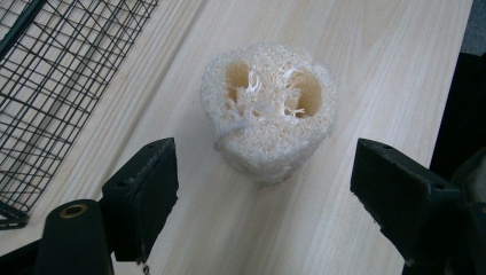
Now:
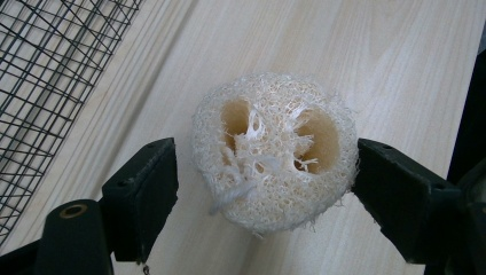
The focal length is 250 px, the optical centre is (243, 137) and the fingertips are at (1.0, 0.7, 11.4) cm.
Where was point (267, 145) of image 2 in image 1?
[262, 96]
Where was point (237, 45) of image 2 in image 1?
[243, 36]
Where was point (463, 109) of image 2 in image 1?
[448, 93]
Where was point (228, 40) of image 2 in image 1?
[235, 32]
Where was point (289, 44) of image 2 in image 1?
[289, 34]
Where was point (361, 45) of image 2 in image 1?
[354, 35]
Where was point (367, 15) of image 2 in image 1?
[360, 9]
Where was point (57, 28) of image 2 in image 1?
[80, 32]
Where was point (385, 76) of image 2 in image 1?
[376, 62]
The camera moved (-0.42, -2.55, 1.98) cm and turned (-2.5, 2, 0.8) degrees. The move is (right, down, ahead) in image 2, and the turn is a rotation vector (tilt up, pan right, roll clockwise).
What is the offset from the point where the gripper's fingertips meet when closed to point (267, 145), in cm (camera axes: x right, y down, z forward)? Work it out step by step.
Match in image 1: (262, 96)
Lens distortion: small
Corrected for the turn = (262, 96) rotated by (2.5, -2, -0.8) degrees = (253, 85)
Shift in y = 85 - 145 = -60 px
Pixels from centre = 85 - 137 = -52 px
Depth = (focal length × move down - pixels from centre × move ahead) / shift = (250 × (-2.55) - (-52) × 1.98) / (-60) = (-637.5 - (-102.96)) / (-60) = -534.54 / (-60) = 8.9 cm
Right of the camera = (x - centre x) × depth / focal length = (267 - 243) × 8.9 / 250 = 0.9 cm
Down from the camera = (y - centre y) × depth / focal length = (145 - 137) × 8.9 / 250 = 0.3 cm
From the fingertips = (right, down, depth) - fingertips = (0.9, 0.3, 8.9) - (1.0, 0.7, 11.4) = (-0.1, -0.4, -2.5) cm
Would the fingertips close on that exact spot? maybe
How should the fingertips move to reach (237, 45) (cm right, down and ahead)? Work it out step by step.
Match in image 1: (243, 36)
Lens distortion: small
Corrected for the turn = (243, 36) rotated by (2.5, -2, -0.8) degrees = (233, 23)
Shift in y = 23 - 45 = -22 px
Pixels from centre = 23 - 137 = -114 px
Depth = (focal length × move down - pixels from centre × move ahead) / shift = (250 × (-2.55) - (-114) × 1.98) / (-22) = (-637.5 - (-225.72)) / (-22) = -411.78 / (-22) = 18.7 cm
Right of the camera = (x - centre x) × depth / focal length = (237 - 243) × 18.7 / 250 = -0.4 cm
Down from the camera = (y - centre y) × depth / focal length = (45 - 137) × 18.7 / 250 = -6.9 cm
From the fingertips = (right, down, depth) - fingertips = (-0.4, -6.9, 18.7) - (1.0, 0.7, 11.4) = (-1.4, -7.6, 7.3) cm
Would the fingertips close on that exact spot? no
